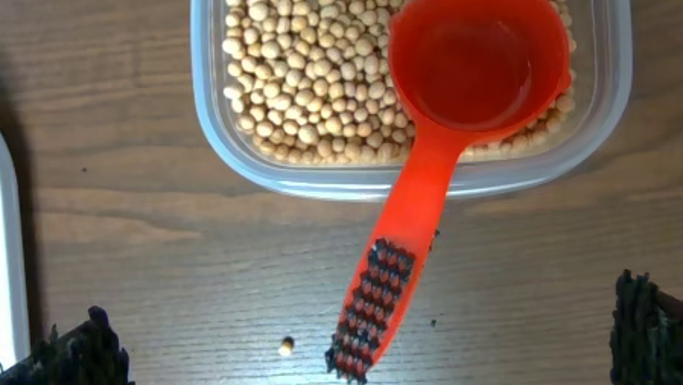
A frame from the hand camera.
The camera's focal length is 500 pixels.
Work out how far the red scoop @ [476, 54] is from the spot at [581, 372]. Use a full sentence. The distance separating the red scoop @ [476, 54] and the spot at [581, 372] is roughly 6.5 inches.
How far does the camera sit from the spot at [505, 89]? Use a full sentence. Looking through the camera, the spot at [505, 89] is about 7.3 inches away.
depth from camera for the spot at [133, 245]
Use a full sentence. From the look of it, the spot at [133, 245] is 10.7 inches from the camera.
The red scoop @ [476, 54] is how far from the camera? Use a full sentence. The red scoop @ [476, 54] is at a depth of 7.4 inches.
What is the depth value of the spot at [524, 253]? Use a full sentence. From where the picture was taken, the spot at [524, 253] is about 9.6 inches away.
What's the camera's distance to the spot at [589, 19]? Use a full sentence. In camera coordinates, the spot at [589, 19] has a depth of 7.0 inches.
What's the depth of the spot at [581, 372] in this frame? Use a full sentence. From the lens, the spot at [581, 372] is about 9.6 inches away.
